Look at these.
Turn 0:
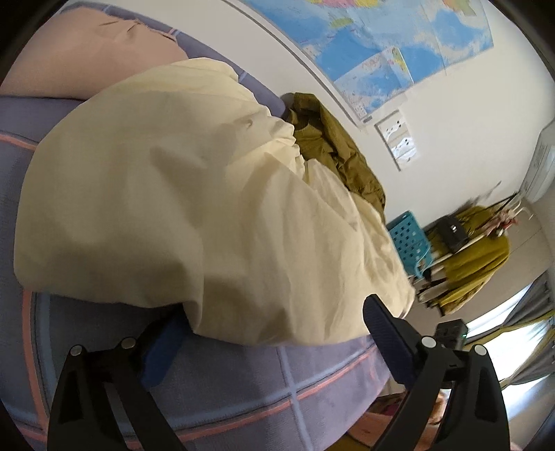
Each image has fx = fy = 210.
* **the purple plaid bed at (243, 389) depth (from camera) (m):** 0.112
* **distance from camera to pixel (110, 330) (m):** 0.075
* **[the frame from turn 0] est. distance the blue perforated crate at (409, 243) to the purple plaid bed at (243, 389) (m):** 0.978
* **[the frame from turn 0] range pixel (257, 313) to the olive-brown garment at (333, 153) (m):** 0.392
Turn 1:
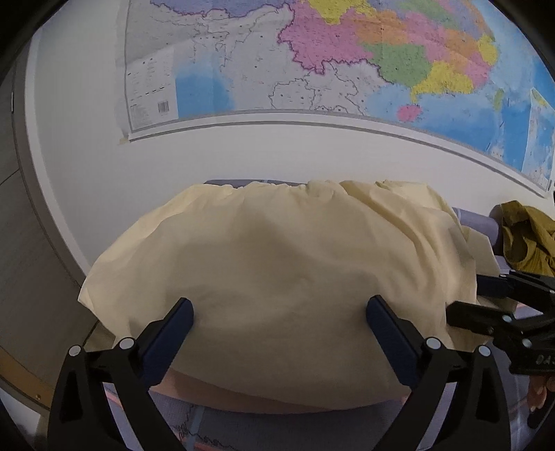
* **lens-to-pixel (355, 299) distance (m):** 0.111
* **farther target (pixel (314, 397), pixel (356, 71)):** pixel (356, 71)
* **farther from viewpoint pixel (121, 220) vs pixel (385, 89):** pixel (121, 220)
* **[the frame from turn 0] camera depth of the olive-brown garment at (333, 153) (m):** 0.415
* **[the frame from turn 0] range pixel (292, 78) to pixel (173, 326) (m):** 0.457
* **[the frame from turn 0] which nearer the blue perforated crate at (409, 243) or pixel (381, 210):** pixel (381, 210)
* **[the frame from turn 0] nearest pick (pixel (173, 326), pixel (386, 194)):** pixel (173, 326)
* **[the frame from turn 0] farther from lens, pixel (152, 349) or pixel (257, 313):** pixel (257, 313)
